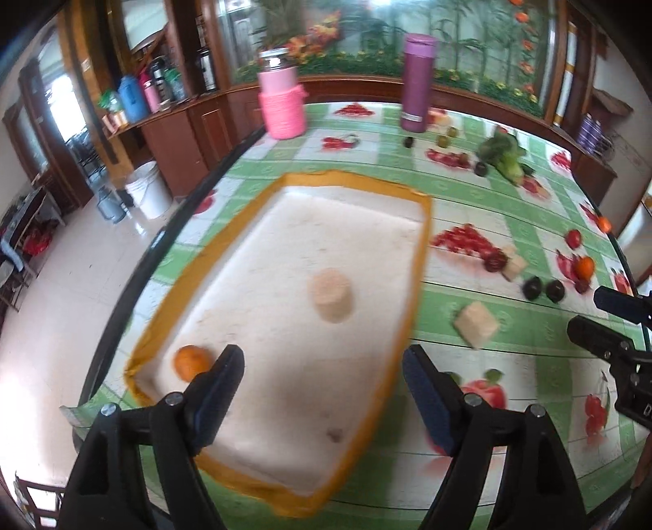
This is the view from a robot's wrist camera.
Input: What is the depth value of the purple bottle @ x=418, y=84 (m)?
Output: 0.338 m
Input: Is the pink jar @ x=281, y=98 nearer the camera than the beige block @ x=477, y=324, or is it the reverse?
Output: The beige block
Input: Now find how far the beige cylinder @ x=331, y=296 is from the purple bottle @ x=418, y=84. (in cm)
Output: 44.6 cm
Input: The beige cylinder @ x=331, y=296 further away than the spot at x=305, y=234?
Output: No
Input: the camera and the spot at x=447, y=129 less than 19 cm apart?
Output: No
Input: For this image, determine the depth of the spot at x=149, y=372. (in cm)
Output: 18.0 cm
